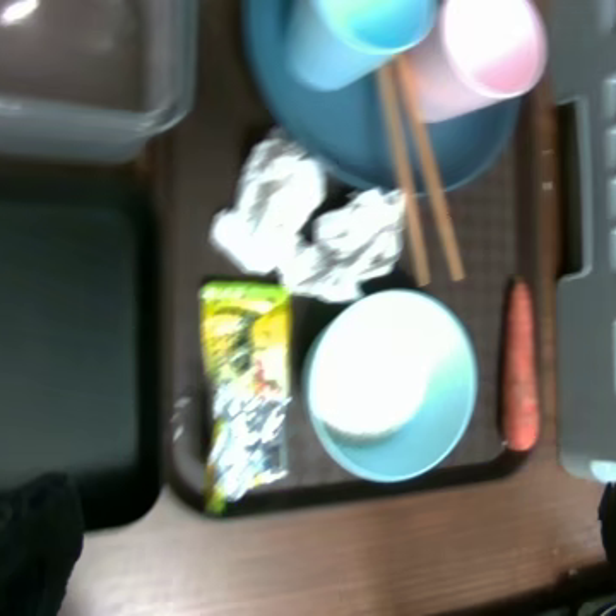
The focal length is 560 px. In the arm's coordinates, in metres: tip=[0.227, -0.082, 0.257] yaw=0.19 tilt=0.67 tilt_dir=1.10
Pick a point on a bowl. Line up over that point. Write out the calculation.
Bowl: at (392, 365)
Spot straight below the gripper: (146, 388)
Gap right in the image ≈ 0.162 m
Gap up in the image ≈ 0.014 m
Image right, in the arm's axes = (cos(yaw), sin(yaw)) = (cos(0.19), sin(0.19)) = (0.982, 0.189)
Image up, in the arm's axes = (-sin(yaw), cos(yaw)) = (-0.189, 0.982)
Move = gap right × image right + gap up × image up = 0.162 × (0.982, 0.189) + 0.014 × (-0.189, 0.982) = (0.156, 0.044) m
New position = tip + move = (0.227, -0.082) + (0.156, 0.044) = (0.383, -0.038) m
Distance to move = √(0.156² + 0.044²) = 0.162 m
Lined up before the move (within 0.02 m)? 0.162 ≥ 0.02, so no
